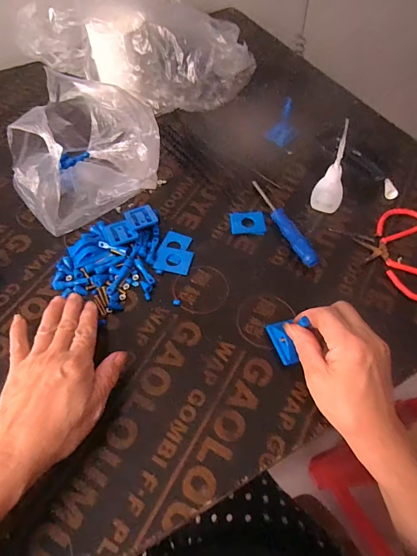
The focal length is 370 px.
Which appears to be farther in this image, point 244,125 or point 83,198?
point 244,125

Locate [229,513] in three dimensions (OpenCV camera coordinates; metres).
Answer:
(0.025, 0.285, 0.447)

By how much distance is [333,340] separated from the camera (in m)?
0.31

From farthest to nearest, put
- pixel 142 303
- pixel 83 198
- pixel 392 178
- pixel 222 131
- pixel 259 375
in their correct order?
pixel 222 131 > pixel 392 178 > pixel 83 198 > pixel 142 303 > pixel 259 375

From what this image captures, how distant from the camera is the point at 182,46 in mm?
523

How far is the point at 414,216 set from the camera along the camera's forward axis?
461 millimetres

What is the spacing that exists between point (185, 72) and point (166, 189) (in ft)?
0.61

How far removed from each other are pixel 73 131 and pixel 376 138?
1.411ft

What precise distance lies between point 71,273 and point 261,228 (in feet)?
0.77

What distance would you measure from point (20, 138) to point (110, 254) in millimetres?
154

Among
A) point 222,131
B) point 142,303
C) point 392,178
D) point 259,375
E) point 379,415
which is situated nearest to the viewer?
point 379,415

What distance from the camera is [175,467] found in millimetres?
321

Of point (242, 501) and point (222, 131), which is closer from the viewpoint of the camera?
point (242, 501)

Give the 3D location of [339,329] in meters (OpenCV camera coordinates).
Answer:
(0.110, 0.044, 0.313)

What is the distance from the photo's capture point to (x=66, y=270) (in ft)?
1.41

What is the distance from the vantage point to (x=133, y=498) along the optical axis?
0.31m

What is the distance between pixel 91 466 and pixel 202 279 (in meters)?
0.21

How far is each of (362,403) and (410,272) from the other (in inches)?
7.50

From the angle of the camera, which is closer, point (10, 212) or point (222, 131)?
point (10, 212)

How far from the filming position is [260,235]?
457 mm

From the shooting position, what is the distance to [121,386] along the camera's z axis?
0.36m

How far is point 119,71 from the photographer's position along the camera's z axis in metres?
0.56

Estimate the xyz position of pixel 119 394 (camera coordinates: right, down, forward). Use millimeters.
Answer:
(-86, 112, 357)
